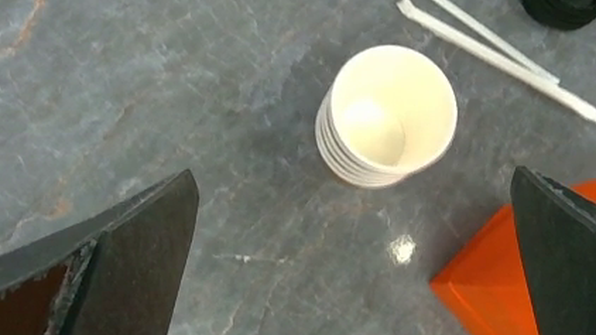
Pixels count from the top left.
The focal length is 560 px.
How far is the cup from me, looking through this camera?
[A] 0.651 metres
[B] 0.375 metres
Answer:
[B]
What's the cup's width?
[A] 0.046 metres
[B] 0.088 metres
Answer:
[B]
